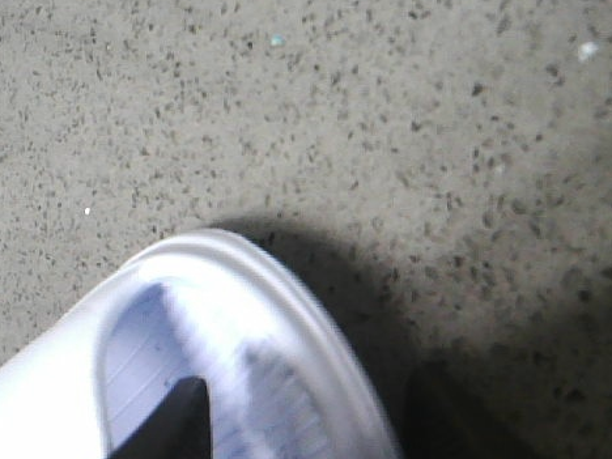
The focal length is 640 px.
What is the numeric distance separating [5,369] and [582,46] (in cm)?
13.5

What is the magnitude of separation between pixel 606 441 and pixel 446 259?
1.65 inches

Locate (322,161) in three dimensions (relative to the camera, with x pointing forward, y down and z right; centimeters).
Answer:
(14.6, -1.6, 0.4)

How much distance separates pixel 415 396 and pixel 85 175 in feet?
0.456

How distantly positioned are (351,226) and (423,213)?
18mm

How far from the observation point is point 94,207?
202mm

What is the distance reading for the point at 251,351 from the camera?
0.437 ft

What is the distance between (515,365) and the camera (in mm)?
117

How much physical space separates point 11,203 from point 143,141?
78 millimetres

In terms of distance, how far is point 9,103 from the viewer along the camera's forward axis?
23.7 cm

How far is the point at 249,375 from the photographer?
0.438 ft

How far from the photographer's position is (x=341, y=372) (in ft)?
0.405

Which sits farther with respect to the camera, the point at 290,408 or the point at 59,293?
the point at 59,293

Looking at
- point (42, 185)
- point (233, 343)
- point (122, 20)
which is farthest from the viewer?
point (42, 185)

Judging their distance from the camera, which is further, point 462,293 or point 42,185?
point 42,185

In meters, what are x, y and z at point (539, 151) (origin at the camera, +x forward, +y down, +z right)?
(0.116, -0.014, 0.042)

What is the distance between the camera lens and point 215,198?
0.552ft

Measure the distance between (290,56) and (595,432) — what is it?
0.336 feet

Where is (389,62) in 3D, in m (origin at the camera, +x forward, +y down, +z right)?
(0.136, -0.035, 0.017)

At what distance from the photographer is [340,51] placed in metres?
0.144

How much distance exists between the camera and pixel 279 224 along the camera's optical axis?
0.154 meters

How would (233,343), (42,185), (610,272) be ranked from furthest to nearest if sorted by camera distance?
1. (42,185)
2. (233,343)
3. (610,272)

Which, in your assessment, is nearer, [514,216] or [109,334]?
[514,216]
